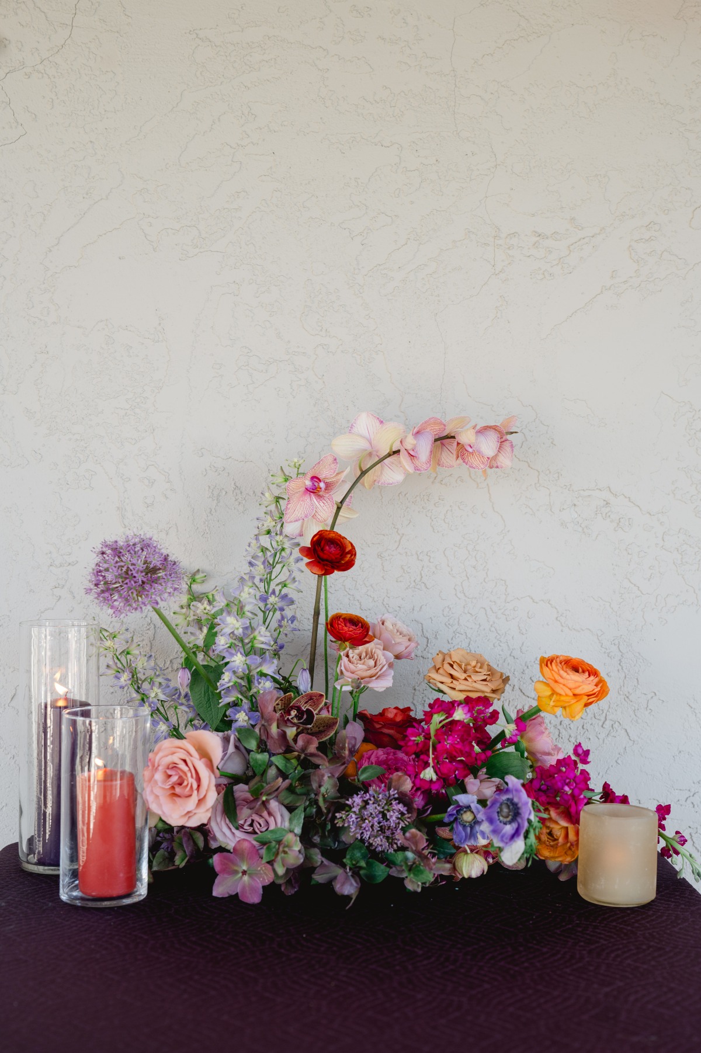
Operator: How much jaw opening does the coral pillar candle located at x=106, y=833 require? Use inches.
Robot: 2.1
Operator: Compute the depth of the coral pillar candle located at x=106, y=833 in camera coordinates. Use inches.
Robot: 41.2
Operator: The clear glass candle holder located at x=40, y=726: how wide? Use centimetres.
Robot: 7.9
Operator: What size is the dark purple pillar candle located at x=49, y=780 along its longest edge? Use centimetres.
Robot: 17.0
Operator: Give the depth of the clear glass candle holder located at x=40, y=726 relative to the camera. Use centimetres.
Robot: 117.4
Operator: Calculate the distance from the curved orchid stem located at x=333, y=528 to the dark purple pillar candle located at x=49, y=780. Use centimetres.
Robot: 40.3
